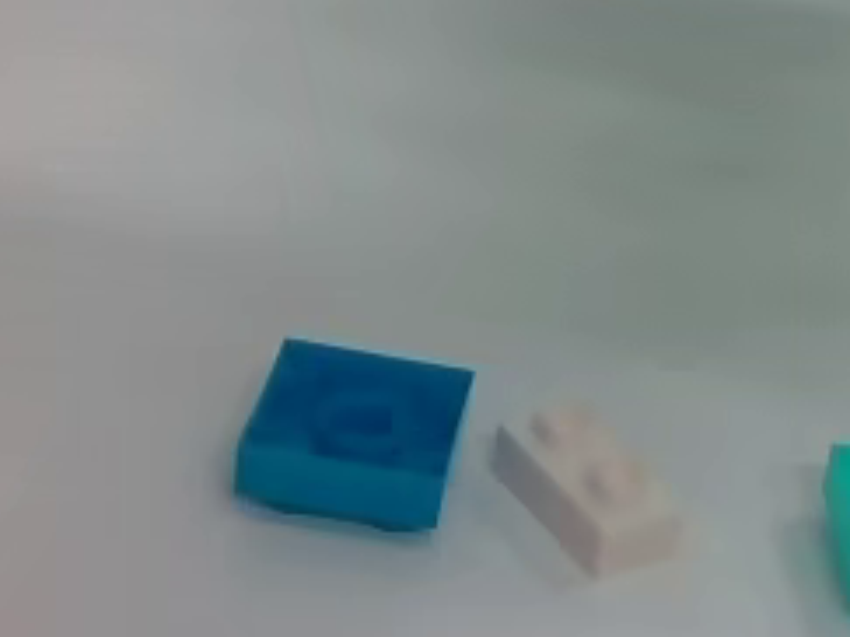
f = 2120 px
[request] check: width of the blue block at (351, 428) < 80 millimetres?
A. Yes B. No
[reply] A. Yes
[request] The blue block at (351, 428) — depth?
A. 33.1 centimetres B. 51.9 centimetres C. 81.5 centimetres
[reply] A. 33.1 centimetres
